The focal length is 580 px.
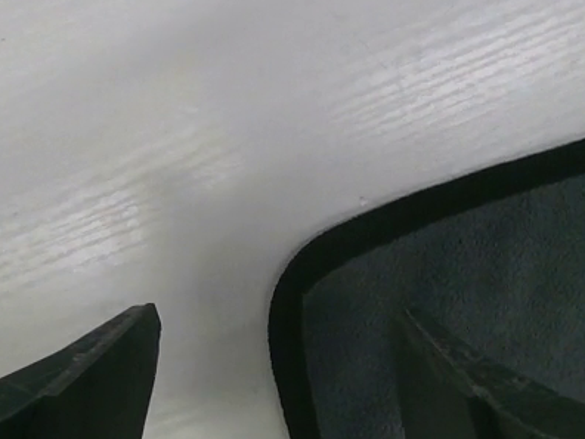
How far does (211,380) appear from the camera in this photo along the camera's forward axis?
177 millimetres

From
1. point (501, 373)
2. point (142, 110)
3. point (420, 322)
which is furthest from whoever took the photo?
point (142, 110)

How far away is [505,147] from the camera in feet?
0.559

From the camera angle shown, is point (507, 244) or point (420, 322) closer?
point (420, 322)

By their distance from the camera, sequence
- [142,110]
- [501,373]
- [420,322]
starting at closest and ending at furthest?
[501,373] → [420,322] → [142,110]

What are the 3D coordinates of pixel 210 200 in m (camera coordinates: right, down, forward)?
(-0.024, -0.005, 0.168)

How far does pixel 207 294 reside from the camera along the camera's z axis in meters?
0.173

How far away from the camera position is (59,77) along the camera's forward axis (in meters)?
0.160

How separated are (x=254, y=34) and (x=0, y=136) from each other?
0.249ft

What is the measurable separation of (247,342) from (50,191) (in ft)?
0.237

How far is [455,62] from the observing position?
16.6 centimetres

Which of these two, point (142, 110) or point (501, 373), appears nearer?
point (501, 373)

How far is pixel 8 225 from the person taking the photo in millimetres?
166

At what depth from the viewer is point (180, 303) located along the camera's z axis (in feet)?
0.568

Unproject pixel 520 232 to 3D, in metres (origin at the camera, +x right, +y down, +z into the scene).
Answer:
(0.069, 0.004, 0.175)

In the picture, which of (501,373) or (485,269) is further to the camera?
(485,269)

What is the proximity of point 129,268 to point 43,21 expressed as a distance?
0.233 ft

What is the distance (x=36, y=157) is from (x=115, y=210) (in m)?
0.026

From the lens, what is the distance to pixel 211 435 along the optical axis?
18.0 centimetres

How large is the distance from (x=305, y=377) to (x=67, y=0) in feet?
0.417

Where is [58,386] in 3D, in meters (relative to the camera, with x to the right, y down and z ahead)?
(-0.037, 0.026, 0.089)

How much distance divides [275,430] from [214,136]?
93mm

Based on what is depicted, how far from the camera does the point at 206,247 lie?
17.1 cm
